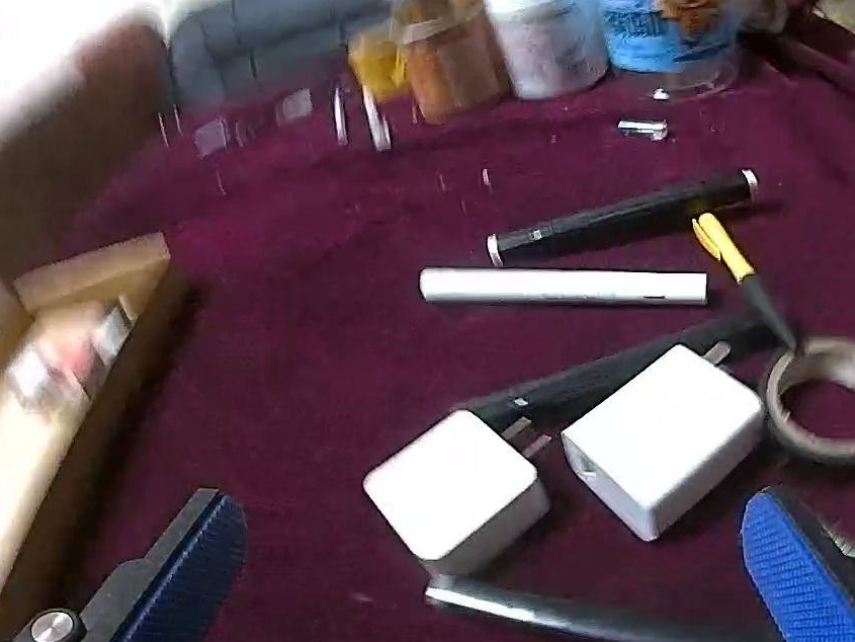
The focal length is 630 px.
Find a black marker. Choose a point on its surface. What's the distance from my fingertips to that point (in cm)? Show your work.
Where the fingertips would meet: pixel (497, 486), depth ≈ 12.9 cm
Black marker: pixel (625, 224), depth ≈ 31.2 cm
Ahead = object depth - fingertip depth = 31.2 - 12.9 = 18.3 cm
Right of the fingertips ≈ 6.7 cm
Down from the fingertips ≈ -8.3 cm
Distance = √(ahead² + right² + down²) = √(18.3² + 6.7² + (-8.3)²) = 21.2 cm
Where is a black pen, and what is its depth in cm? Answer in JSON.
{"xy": [604, 620], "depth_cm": 17.1}
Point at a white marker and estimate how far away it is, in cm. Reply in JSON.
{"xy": [564, 286], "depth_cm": 28.8}
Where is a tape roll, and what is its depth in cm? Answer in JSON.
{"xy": [833, 402], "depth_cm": 21.2}
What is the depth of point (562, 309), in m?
0.293
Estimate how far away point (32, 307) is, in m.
0.436
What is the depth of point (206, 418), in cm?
30.8
